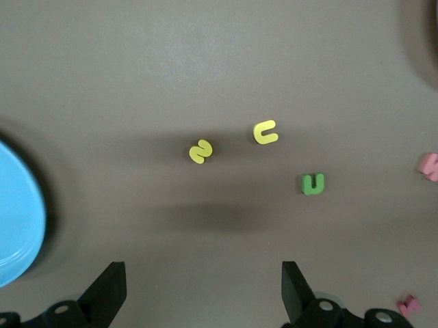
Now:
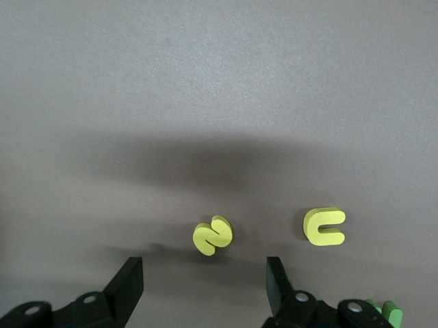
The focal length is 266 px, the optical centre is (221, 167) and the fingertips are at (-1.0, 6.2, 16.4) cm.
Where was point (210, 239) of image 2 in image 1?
[199, 153]
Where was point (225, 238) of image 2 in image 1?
[208, 151]
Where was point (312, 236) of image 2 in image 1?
[259, 139]
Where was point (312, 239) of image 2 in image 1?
[259, 141]
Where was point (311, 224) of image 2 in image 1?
[256, 131]
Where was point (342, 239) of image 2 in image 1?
[277, 137]
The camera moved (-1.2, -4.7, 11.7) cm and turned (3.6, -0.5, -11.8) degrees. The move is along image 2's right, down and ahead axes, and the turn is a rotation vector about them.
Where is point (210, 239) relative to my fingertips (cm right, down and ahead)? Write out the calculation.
Match in image 1: (199, 153)
Lens distortion: small
Corrected for the turn = (199, 153) rotated by (-3.6, 0.5, 11.8) degrees = (203, 166)
Shift in y = 166 − 239 = -73 px
Pixels from centre = 166 − 167 = -1 px
Depth = (focal length × move down − pixels from centre × move ahead) / shift = (266 × (-4.7) − (-1) × 11.7) / (-73) = (-1250.2 − (-11.7)) / (-73) = -1238.5 / (-73) = 17.0 cm
Right of the camera = (x − centre x) × depth / focal length = (210 − 221) × 17.0 / 266 = -0.7 cm
Down from the camera = (y − centre y) × depth / focal length = (239 − 167) × 17.0 / 266 = 4.6 cm
Offset = (right, down, depth) − fingertips = (-0.7, 4.6, 17.0) − (-1.0, 6.2, 16.4) = (0.3, -1.6, 0.6) cm
Would the fingertips close on that exact spot? maybe
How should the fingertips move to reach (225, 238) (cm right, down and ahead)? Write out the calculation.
Match in image 1: (208, 151)
Lens distortion: small
Corrected for the turn = (208, 151) rotated by (-3.6, 0.5, 11.8) degrees = (212, 166)
Shift in y = 166 − 238 = -72 px
Pixels from centre = 166 − 167 = -1 px
Depth = (focal length × move down − pixels from centre × move ahead) / shift = (266 × (-4.7) − (-1) × 11.7) / (-72) = (-1250.2 − (-11.7)) / (-72) = -1238.5 / (-72) = 17.2 cm
Right of the camera = (x − centre x) × depth / focal length = (225 − 221) × 17.2 / 266 = 0.3 cm
Down from the camera = (y − centre y) × depth / focal length = (238 − 167) × 17.2 / 266 = 4.6 cm
Offset = (right, down, depth) − fingertips = (0.3, 4.6, 17.2) − (-1.0, 6.2, 16.4) = (1.3, -1.6, 0.8) cm
Would the fingertips close on that exact spot? maybe
